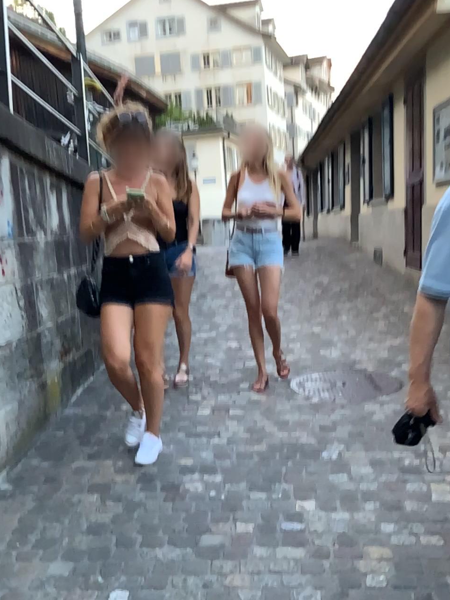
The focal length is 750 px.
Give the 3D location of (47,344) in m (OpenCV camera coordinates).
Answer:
(-1.04, 0.26, 4.38)

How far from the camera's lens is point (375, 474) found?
343 cm

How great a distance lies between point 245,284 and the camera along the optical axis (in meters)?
4.90

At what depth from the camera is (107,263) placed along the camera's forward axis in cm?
358

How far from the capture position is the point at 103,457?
3.76 m

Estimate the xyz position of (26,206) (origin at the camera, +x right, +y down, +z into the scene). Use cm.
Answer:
(-108, -50, 411)

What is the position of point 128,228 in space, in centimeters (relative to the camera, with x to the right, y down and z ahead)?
(-46, -34, 357)

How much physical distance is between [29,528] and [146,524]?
0.47 meters

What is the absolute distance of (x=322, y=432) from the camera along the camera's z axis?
159 inches

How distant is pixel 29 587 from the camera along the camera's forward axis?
2.51 meters

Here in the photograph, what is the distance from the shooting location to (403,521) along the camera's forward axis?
116 inches

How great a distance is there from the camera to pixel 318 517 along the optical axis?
3006mm

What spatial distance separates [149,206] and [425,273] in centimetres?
185

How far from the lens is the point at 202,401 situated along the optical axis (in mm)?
4691
